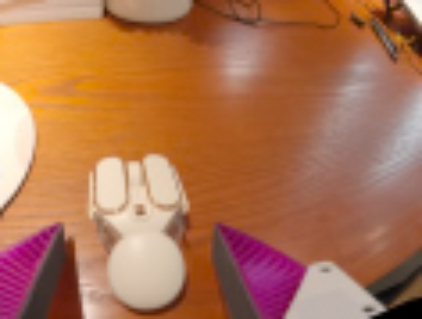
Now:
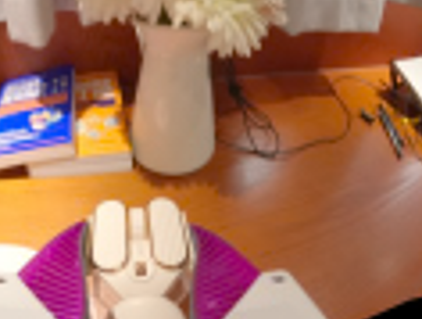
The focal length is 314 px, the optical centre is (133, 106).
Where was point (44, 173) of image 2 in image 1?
[13, 19]
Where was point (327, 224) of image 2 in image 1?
[316, 87]
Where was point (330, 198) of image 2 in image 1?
[319, 68]
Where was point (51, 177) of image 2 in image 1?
[20, 23]
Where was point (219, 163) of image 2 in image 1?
[197, 20]
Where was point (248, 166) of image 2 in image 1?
[228, 28]
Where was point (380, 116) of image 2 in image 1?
[373, 25]
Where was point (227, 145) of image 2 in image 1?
[206, 8]
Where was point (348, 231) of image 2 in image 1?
[342, 100]
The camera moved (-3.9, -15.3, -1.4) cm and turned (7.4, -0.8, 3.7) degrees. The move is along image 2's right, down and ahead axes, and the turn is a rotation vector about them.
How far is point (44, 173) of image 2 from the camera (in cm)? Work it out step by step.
Match in image 1: (13, 19)
Lens distortion: too large to triangulate
Estimated depth ≈ 43.0 cm
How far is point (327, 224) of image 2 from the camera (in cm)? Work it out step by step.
Match in image 1: (316, 87)
Lens distortion: too large to triangulate
Estimated depth ≈ 34.1 cm
